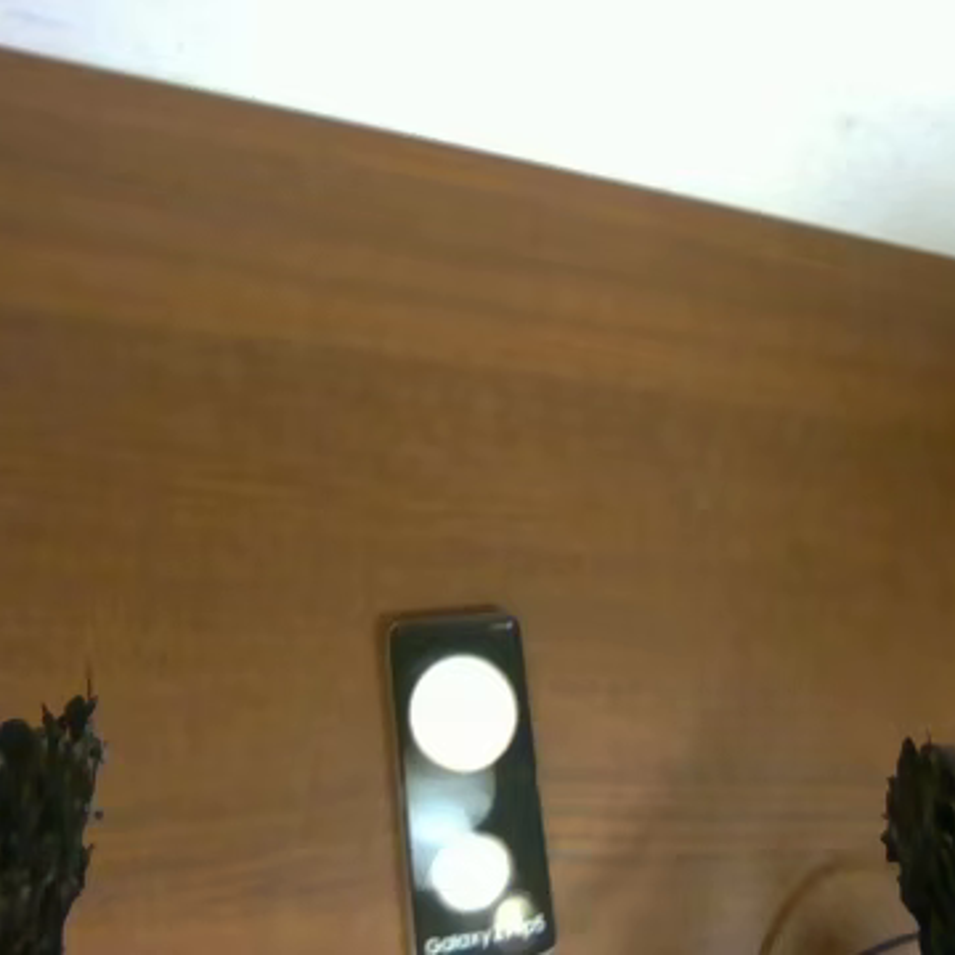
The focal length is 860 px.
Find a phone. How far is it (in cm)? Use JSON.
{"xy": [481, 903], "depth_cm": 41.4}
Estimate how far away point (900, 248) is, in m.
0.664
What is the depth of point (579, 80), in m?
0.494
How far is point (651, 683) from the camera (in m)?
0.483
